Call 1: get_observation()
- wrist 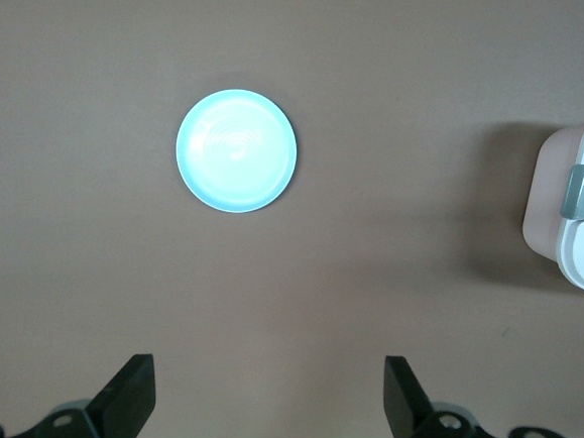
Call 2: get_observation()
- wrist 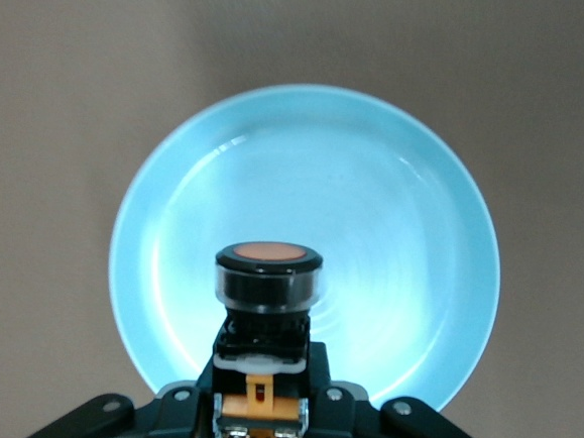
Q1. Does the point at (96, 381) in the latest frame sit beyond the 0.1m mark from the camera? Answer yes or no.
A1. Yes.

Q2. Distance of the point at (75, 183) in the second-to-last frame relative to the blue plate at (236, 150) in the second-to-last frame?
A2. 0.272m.

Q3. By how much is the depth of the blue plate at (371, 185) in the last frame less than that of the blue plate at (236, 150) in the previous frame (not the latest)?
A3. 0.421m.

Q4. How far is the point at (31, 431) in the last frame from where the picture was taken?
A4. 0.225m.

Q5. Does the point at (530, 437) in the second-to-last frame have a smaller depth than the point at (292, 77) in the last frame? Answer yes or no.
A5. Yes.

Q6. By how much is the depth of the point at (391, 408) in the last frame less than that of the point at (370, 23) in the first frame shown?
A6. 0.479m.

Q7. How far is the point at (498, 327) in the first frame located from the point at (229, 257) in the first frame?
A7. 0.462m.

